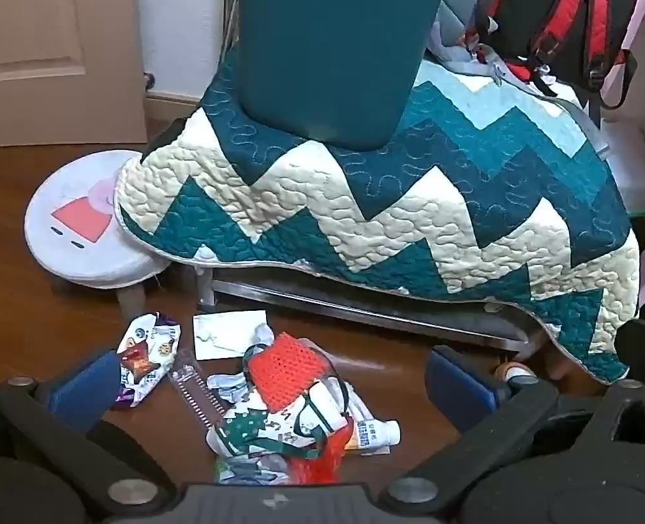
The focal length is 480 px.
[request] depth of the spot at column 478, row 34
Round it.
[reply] 27in
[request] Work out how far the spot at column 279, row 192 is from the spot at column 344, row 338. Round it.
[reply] 15in
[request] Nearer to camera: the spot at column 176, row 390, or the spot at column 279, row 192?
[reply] the spot at column 279, row 192
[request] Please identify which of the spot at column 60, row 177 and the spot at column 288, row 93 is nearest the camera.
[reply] the spot at column 288, row 93
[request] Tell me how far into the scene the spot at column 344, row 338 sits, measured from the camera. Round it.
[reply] 33in
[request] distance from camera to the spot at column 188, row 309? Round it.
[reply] 32in
